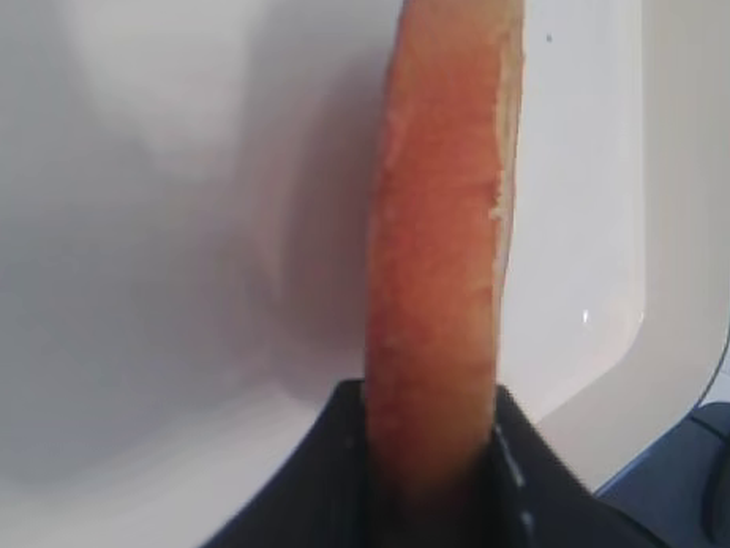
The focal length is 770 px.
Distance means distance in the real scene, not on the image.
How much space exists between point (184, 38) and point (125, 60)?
0.011m

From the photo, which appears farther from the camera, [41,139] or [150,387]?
[150,387]

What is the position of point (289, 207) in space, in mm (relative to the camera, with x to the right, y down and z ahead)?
(-15, -13, 154)

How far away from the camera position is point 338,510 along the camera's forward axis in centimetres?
8.2

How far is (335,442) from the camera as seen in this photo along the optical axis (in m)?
0.097

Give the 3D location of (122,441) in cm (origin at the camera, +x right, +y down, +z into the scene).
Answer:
(-4.4, 3.1, 14.9)

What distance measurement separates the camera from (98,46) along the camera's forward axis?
4.91 inches

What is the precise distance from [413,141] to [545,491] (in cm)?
4.2

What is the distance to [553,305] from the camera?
21.8 cm

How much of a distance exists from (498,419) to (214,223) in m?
0.069

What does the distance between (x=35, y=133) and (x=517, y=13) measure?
0.076 meters

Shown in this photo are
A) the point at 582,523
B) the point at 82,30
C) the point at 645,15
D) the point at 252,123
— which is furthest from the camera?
the point at 645,15

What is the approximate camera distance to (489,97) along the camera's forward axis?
9.1 cm

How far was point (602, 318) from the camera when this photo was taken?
9.27 inches

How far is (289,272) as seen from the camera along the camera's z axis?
0.159 m

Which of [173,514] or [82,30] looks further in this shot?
[173,514]

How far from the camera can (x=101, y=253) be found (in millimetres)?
136

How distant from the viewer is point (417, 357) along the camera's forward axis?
0.293 feet

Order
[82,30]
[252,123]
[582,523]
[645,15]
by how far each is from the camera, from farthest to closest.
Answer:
1. [645,15]
2. [252,123]
3. [82,30]
4. [582,523]

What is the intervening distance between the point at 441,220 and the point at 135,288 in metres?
0.073

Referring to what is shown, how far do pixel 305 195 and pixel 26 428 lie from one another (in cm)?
6.4

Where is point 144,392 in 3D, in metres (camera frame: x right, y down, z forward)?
(-0.041, 0.022, 0.148)

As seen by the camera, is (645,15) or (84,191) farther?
(645,15)
